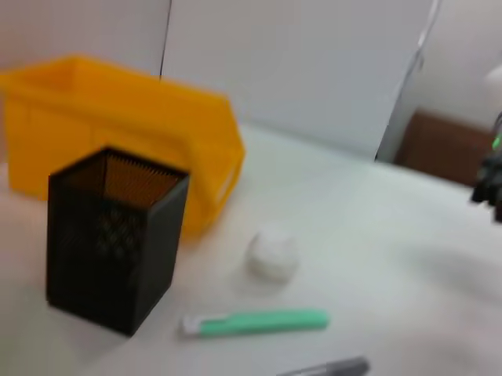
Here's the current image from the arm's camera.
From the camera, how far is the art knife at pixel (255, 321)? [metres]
0.374 metres
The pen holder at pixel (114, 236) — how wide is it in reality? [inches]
3.8 inches
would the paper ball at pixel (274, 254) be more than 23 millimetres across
yes
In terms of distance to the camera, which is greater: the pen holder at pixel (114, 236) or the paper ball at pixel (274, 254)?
the paper ball
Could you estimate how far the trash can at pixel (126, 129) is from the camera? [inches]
16.4 inches
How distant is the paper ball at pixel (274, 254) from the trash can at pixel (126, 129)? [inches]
6.8 inches
